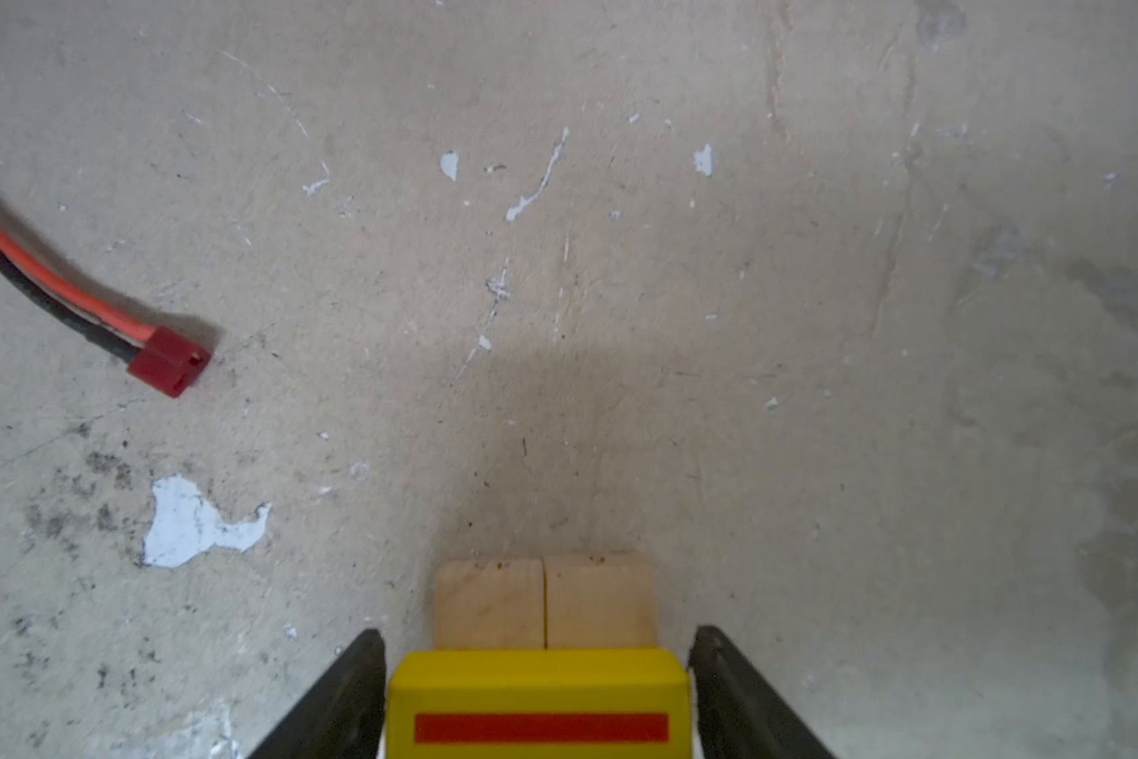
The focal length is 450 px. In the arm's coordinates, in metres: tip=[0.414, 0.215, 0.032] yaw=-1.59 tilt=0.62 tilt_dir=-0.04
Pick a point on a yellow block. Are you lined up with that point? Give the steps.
Yellow block: pixel (629, 687)
Going straight down, the gripper lands at: (532, 657)
Error right in the picture ≈ 0.019 m
Error up in the picture ≈ -0.002 m
Picture right, in the arm's axes = (cos(yaw), sin(yaw)) = (cos(-1.59), sin(-1.59)) = (-0.019, -1.000)
Picture up, in the arm's axes = (-sin(yaw), cos(yaw)) = (1.000, -0.019)
Move = error right × picture right + error up × picture up = 0.019 × (-0.019, -1.000) + (-0.002) × (1.000, -0.019) = (-0.002, -0.019) m
Goal = tip + move = (0.414, 0.215) + (-0.002, -0.019) = (0.412, 0.196) m
Length of the move = √((-0.002)² + (-0.019)²) = 0.019 m
Lined up (within 0.02 m)? 0.019 < 0.02, so yes
